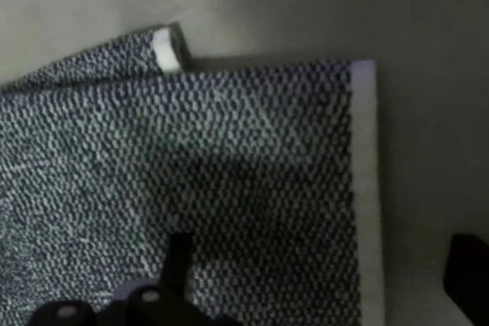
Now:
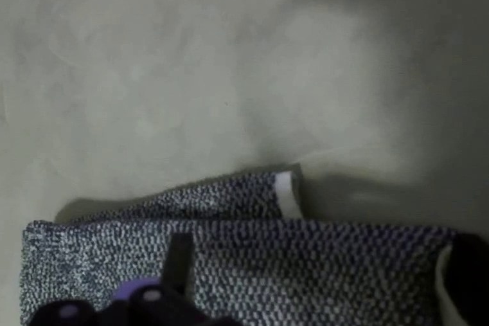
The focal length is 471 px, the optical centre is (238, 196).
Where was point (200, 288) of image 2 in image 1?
[85, 158]
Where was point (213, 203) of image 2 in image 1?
[89, 71]
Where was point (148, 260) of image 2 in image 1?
[24, 135]
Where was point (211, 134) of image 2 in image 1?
[80, 0]
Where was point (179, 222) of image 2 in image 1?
[53, 91]
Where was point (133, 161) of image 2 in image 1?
out of view
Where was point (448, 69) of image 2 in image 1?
out of view
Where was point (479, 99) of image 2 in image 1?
out of view
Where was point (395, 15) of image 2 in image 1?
out of view
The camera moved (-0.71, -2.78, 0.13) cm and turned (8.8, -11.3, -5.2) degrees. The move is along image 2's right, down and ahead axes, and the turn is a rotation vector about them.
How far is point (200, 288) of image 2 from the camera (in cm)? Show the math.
In image 1: (85, 158)
Lens distortion: small
With the camera's turn undone = (85, 158) rotated by (-8.8, 11.3, 5.2) degrees = (184, 222)
Disparity in y = 222 − 288 = -66 px
Pixels from centre = 222 − 196 = 26 px
Depth = (focal length × move down − pixels from centre × move ahead) ÷ disparity = (471 × (-2.78) − 26 × 0.13) ÷ (-66) = (-1309.38 − 3.38) ÷ (-66) = -1312.76 ÷ (-66) = 19.9 cm
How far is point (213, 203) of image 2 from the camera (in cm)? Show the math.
In image 1: (89, 71)
Lens distortion: small
With the camera's turn undone = (89, 71) rotated by (-8.8, 11.3, 5.2) degrees = (197, 141)
Disparity in y = 141 − 203 = -62 px
Pixels from centre = 141 − 196 = -55 px
Depth = (focal length × move down − pixels from centre × move ahead) ÷ disparity = (471 × (-2.78) − (-55) × 0.13) ÷ (-62) = (-1309.38 − (-7.15)) ÷ (-62) = -1302.23 ÷ (-62) = 21.0 cm
